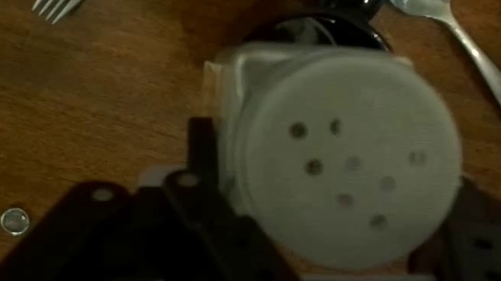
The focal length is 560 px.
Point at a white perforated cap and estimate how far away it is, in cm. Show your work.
Pixel: (348, 151)
Edge pixels: (234, 161), (460, 161)
Apparent span = 460 - 234 = 226 px
Physical span ≈ 4.9 cm
Distance = focal length × physical span / apparent span = 560 × 4.9 / 226 = 12.1 cm
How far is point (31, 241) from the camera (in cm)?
10.3
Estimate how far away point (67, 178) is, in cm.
36.1
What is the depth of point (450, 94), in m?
0.338
